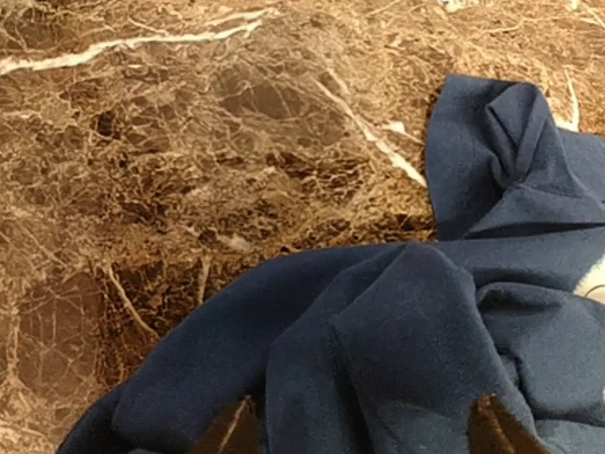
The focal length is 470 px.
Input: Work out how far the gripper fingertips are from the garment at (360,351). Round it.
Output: 4 cm
